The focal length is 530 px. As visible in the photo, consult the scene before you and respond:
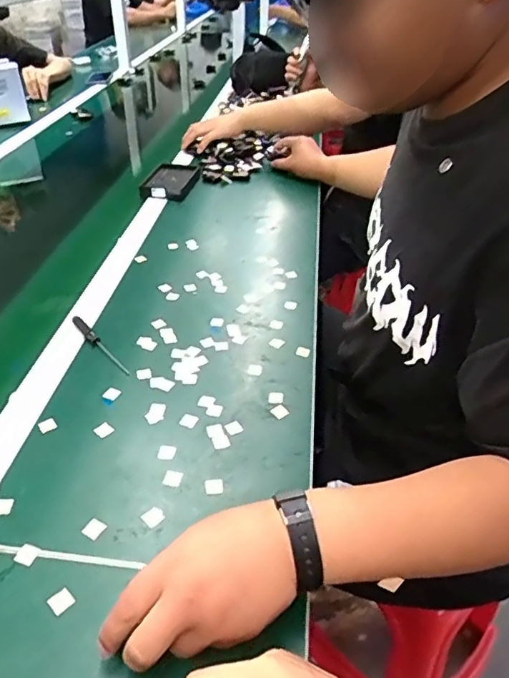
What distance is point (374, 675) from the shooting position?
104.5 centimetres

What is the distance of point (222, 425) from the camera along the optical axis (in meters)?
0.580

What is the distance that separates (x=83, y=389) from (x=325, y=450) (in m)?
0.341

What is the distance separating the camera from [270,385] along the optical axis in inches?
25.01

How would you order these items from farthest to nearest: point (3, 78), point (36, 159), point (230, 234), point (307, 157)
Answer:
1. point (36, 159)
2. point (3, 78)
3. point (307, 157)
4. point (230, 234)

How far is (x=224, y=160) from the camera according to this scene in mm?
1224

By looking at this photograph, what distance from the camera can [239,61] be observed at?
1.682 m

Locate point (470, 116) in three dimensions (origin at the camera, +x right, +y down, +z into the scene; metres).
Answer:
(0.205, -0.211, 0.506)

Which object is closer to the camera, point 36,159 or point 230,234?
point 230,234

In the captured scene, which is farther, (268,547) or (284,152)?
(284,152)

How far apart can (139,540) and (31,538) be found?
0.093 meters

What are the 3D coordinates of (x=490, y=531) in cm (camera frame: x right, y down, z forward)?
(17.9, 14.6, 40.9)

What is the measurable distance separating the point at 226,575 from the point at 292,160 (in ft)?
3.271

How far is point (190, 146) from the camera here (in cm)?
127.0

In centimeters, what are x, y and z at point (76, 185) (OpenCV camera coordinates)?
(-68.3, -59.0, 203.9)

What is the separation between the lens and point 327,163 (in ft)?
3.759

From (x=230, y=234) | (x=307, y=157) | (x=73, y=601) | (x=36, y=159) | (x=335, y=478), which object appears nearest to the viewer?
(x=73, y=601)

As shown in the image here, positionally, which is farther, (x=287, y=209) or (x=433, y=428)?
(x=287, y=209)

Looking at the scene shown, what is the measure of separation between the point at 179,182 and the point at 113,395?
2.007 feet

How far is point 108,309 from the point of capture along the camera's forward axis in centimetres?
73.3

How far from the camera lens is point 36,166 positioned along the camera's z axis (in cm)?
155.3

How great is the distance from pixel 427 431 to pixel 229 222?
585 millimetres

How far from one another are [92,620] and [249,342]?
0.378m
